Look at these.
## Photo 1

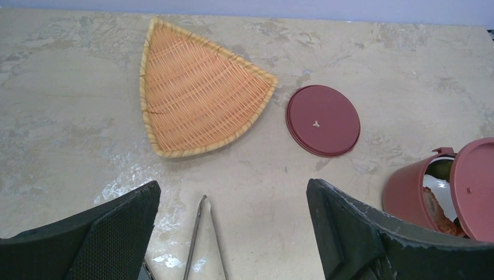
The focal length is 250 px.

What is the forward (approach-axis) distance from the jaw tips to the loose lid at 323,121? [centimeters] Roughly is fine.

about 25 cm

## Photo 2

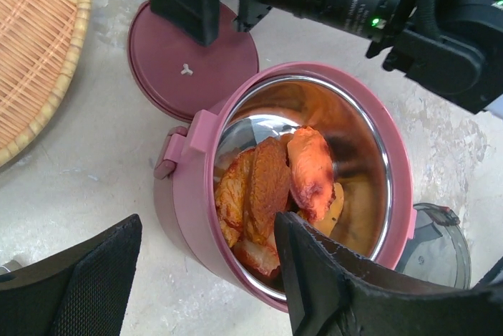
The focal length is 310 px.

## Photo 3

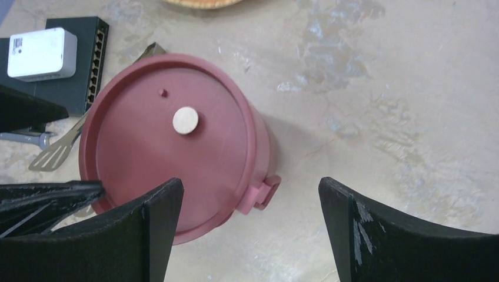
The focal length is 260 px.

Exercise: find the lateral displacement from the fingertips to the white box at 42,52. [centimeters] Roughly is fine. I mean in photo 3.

left by 32 cm

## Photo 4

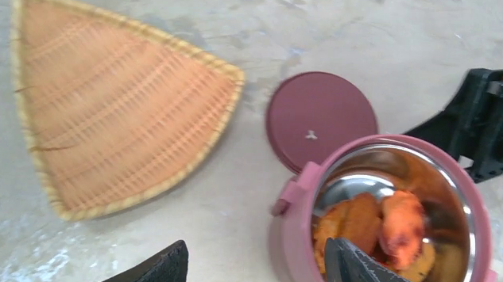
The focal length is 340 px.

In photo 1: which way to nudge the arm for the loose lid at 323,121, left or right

right

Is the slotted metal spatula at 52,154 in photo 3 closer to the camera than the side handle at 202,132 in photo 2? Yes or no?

no

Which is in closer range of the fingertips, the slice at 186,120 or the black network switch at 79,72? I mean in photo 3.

the slice

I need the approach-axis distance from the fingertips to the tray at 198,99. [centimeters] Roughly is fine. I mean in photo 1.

about 26 cm

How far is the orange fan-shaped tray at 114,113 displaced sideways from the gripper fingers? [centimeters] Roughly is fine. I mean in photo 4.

left by 17 cm

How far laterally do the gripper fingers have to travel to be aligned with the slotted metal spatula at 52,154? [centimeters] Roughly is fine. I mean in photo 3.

left by 32 cm

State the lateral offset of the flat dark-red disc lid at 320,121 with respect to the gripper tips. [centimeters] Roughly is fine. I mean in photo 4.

right by 6 cm

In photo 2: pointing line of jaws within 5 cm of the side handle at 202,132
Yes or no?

yes

